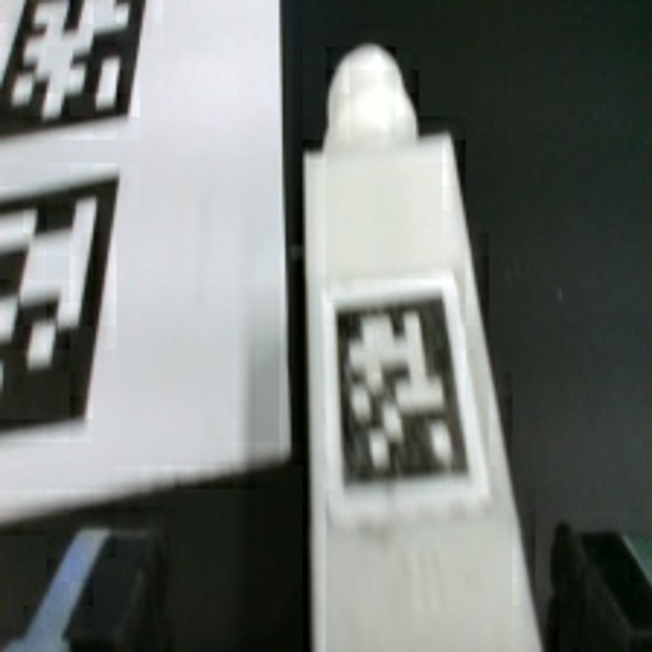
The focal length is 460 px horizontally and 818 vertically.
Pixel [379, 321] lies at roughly 8.2 cm from the camera.
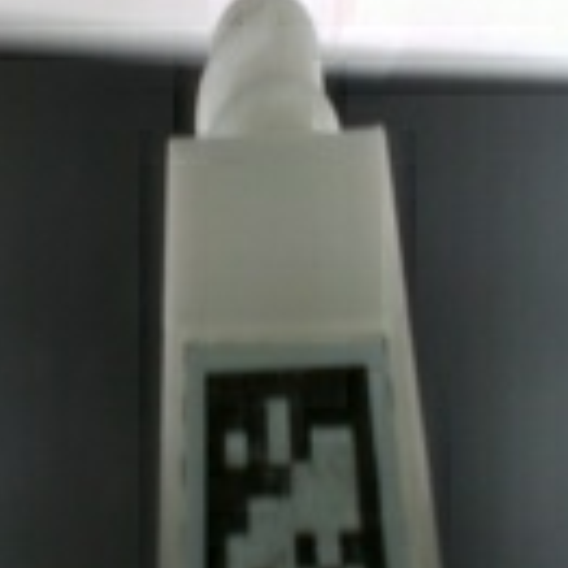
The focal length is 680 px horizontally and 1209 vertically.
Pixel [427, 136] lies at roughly 24.5 cm from the camera.
